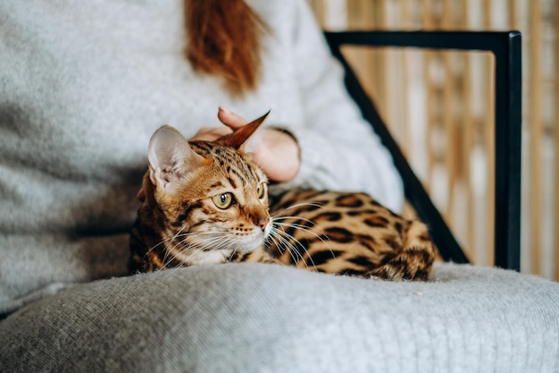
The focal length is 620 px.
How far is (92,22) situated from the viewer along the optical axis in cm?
98

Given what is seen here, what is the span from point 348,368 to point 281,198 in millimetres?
510

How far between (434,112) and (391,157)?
0.71 metres

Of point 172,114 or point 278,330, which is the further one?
point 172,114

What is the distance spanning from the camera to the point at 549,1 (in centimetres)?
168

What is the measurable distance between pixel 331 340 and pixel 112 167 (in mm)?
529

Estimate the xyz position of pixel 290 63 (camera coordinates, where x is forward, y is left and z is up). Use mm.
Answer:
(1205, -22, 239)

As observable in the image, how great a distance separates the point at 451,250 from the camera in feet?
3.53

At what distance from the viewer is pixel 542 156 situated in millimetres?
1718

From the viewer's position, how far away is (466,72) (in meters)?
1.70

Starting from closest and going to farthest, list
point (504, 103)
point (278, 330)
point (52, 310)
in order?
point (278, 330) < point (52, 310) < point (504, 103)

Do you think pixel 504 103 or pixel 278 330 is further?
pixel 504 103

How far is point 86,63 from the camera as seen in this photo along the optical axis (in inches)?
36.9

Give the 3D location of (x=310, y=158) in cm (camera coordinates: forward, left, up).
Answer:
(104, -5, 5)

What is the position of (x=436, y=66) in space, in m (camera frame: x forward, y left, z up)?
(1.98, -0.50, 0.38)

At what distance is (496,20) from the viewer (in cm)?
172

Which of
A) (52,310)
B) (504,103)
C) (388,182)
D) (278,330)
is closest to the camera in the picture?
(278,330)

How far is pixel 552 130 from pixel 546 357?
1.21m

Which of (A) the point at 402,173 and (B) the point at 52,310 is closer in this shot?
(B) the point at 52,310

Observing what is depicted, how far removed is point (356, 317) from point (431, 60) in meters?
1.36

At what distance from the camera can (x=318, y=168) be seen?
1053mm

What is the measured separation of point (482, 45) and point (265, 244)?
1.50 feet

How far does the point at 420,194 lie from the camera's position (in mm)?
1155
